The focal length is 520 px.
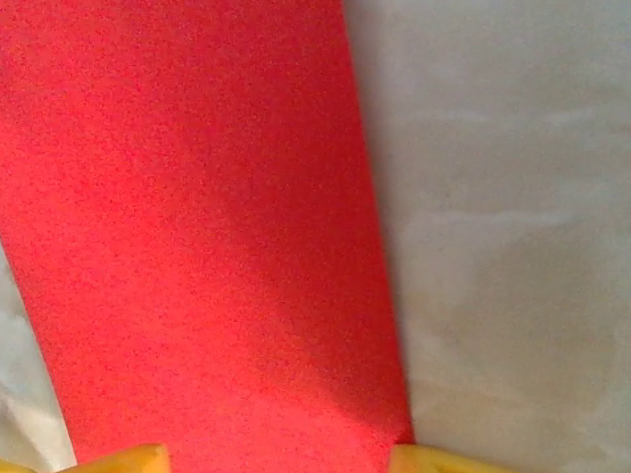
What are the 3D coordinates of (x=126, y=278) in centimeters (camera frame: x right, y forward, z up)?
(-4.1, 11.1, -0.9)

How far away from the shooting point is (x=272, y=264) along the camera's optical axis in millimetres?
92

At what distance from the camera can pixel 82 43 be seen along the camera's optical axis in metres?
0.098

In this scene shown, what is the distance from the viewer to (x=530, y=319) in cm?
7.4

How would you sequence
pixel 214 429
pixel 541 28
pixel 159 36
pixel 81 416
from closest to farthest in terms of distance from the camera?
pixel 541 28 < pixel 159 36 < pixel 214 429 < pixel 81 416

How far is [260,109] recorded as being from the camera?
85mm

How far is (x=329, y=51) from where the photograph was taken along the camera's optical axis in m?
0.077

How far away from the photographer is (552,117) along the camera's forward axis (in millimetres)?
67

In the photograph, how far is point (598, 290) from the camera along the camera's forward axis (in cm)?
6.9

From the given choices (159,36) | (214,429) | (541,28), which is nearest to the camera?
(541,28)

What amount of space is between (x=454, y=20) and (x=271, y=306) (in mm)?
54

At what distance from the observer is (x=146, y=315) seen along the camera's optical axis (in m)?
0.111

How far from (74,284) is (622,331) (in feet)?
0.360

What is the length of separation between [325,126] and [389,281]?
0.026 meters

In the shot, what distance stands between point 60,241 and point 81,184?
0.018 m

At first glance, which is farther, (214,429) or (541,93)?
(214,429)

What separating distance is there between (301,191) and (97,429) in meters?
0.095

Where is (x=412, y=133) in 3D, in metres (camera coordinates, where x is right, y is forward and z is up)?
(0.013, 0.075, 0.014)

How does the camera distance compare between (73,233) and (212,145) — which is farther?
(73,233)

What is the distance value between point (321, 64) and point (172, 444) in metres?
0.092

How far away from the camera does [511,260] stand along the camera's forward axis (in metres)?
0.073

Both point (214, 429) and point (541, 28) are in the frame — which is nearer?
point (541, 28)

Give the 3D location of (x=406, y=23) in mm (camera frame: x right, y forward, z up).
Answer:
(12, 72, 28)
